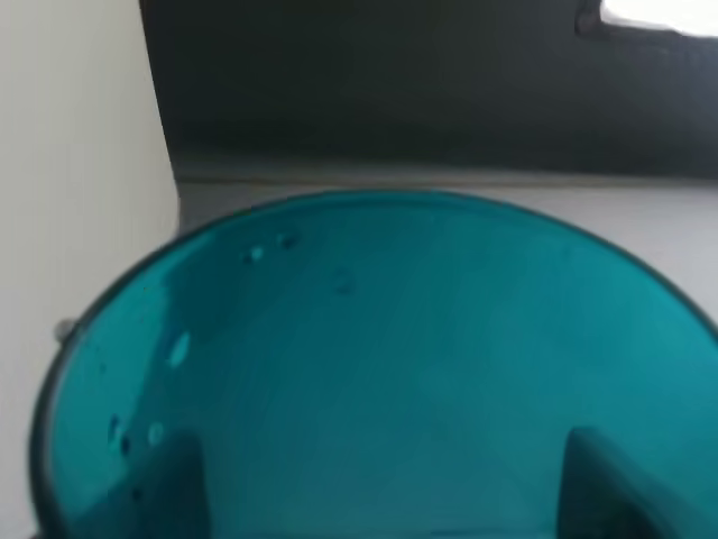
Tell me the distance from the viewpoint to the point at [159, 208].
0.542 metres.
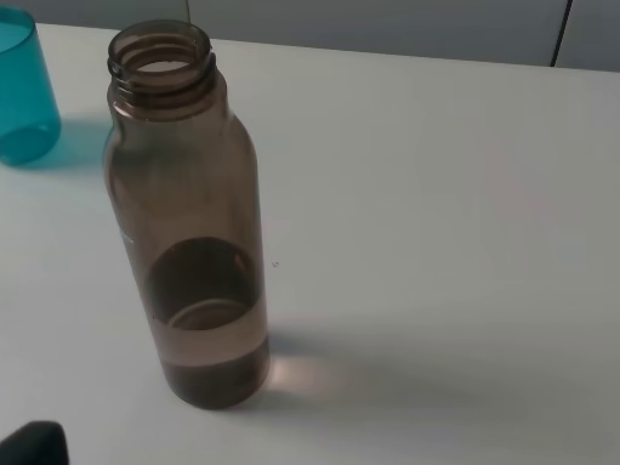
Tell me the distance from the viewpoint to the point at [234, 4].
0.831 metres.
